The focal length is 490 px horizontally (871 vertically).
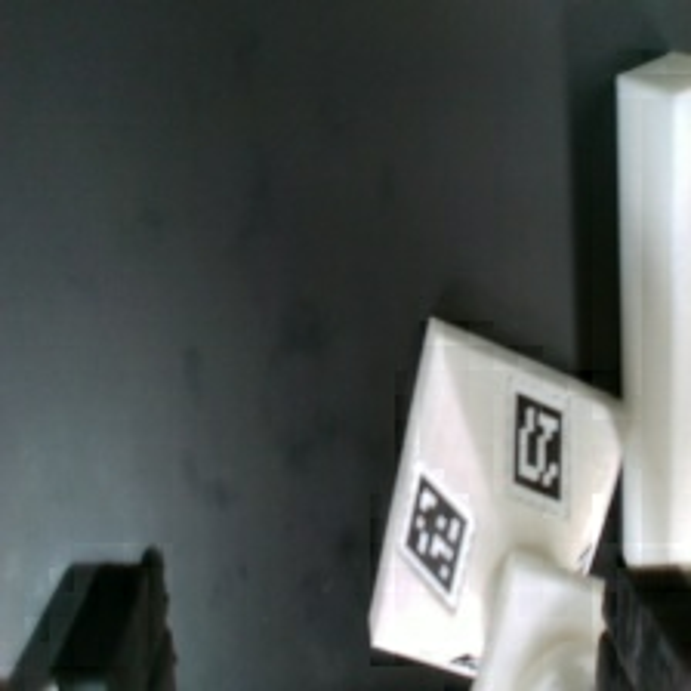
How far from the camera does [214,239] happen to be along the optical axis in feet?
0.58

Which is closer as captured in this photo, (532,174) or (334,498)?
(532,174)

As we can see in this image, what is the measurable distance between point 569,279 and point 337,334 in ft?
0.30

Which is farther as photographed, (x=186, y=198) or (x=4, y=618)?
(x=4, y=618)

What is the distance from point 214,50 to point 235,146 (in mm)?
19

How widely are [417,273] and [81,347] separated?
0.13m

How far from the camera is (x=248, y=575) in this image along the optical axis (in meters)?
0.21

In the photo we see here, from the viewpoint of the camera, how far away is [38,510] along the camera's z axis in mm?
196

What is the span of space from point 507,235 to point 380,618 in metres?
0.10

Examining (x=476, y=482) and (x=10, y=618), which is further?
(x=10, y=618)

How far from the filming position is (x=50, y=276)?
0.576ft

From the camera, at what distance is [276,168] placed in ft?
0.57

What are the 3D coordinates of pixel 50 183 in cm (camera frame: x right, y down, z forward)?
(-10.3, -3.0, 16.8)

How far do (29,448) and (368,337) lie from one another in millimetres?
134

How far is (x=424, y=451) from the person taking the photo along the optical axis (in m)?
0.19

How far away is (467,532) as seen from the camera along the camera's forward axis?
188 millimetres

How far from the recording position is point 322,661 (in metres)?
0.22

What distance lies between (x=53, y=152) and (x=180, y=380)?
6.1 cm

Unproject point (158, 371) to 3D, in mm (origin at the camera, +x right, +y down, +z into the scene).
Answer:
(-73, 7, 187)

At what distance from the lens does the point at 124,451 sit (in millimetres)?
193

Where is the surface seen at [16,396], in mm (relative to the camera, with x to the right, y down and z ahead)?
(-126, 12, 185)
